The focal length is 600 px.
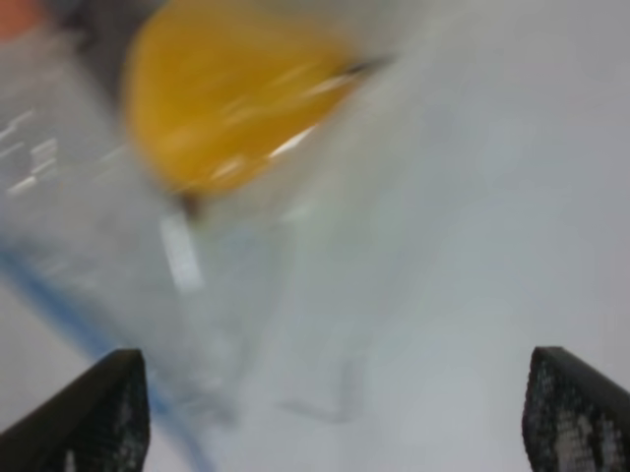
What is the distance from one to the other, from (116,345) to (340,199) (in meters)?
0.17

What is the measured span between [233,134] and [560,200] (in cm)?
13.6

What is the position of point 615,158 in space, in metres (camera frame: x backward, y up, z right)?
(-0.229, 0.030, 0.113)

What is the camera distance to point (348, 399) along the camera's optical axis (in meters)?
0.29

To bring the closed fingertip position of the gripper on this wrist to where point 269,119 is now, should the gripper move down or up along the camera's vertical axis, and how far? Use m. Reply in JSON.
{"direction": "up", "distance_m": 0.080}

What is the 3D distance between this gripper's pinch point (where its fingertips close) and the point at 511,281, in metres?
0.15

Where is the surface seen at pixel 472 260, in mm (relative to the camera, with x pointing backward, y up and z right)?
(-258, -10, 66)

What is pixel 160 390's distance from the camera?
0.34 meters

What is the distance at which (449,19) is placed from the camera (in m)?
0.25

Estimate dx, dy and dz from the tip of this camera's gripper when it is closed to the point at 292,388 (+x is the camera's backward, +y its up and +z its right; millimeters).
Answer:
(-185, -47, -15)

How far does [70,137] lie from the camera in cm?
34.6

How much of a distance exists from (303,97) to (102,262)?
16.8cm

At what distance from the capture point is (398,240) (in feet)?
0.89

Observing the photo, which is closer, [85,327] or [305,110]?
[305,110]

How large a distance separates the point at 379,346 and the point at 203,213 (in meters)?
0.11

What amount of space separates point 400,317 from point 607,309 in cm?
8.5

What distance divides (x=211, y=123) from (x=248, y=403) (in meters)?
0.15

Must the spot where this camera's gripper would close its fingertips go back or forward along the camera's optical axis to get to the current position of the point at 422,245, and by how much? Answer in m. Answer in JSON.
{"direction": "forward", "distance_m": 0.146}

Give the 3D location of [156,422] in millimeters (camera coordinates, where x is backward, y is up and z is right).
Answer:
(-346, -106, -92)

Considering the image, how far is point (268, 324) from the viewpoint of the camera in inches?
12.06

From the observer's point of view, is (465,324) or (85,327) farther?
(85,327)

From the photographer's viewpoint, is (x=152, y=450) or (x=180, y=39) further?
(x=152, y=450)

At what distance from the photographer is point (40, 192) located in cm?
36.3

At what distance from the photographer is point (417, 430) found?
280 mm

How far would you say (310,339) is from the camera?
0.30 meters
